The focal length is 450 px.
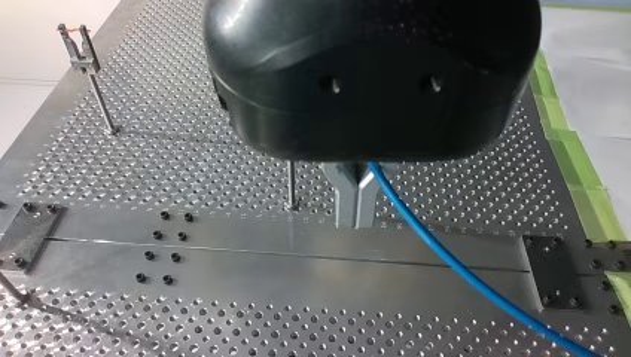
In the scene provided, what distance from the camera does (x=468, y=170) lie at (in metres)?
0.647

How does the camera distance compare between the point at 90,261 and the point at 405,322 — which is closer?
the point at 405,322

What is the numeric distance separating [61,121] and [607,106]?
890 mm

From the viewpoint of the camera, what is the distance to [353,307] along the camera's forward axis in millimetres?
501

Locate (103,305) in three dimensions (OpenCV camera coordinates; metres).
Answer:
(-0.235, 0.123, 0.491)

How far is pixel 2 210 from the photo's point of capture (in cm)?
57.3

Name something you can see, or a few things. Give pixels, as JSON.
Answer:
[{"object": "cable", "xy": [460, 274]}]

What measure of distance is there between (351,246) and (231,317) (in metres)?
0.165

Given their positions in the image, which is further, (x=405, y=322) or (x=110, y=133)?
(x=110, y=133)

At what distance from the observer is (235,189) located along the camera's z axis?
61.1cm

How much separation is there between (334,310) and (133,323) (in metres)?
0.213

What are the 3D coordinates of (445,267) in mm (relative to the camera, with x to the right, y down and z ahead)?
(150, 89, 542)

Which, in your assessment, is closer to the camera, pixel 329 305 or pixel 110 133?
pixel 329 305

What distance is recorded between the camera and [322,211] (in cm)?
58.8

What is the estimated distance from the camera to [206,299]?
0.500 m

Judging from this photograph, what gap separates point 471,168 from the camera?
0.649 meters

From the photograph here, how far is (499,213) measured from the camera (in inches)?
23.50

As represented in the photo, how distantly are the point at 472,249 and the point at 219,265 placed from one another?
30.7cm
